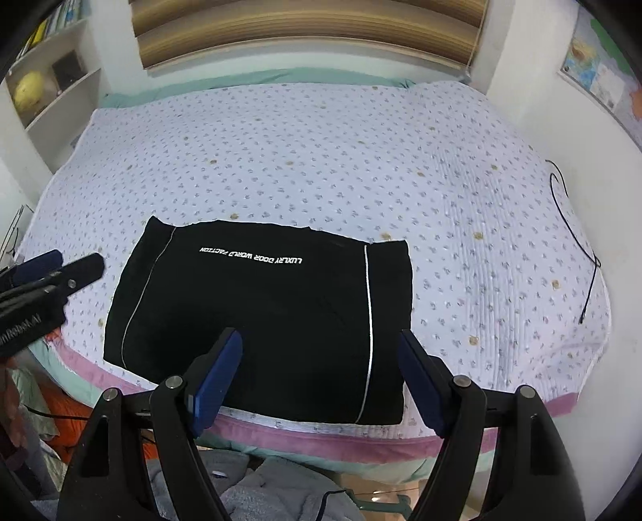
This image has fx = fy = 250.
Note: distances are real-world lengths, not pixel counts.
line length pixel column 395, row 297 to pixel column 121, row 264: 24.3in
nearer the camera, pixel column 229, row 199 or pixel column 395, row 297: pixel column 395, row 297
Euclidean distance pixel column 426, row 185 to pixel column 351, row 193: 7.9in
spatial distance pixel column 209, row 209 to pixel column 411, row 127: 26.0in
